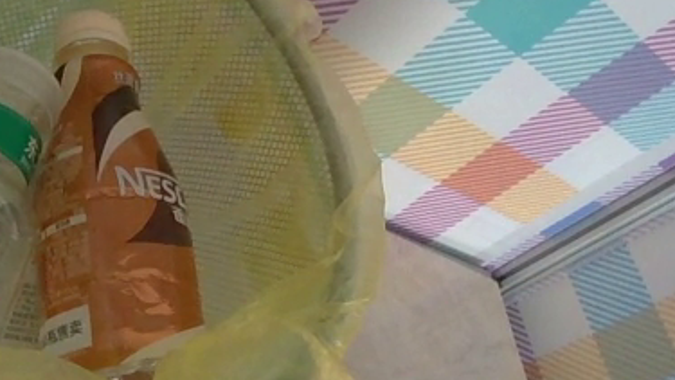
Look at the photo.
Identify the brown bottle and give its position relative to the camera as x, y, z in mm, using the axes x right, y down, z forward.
(-71, 13, 244)
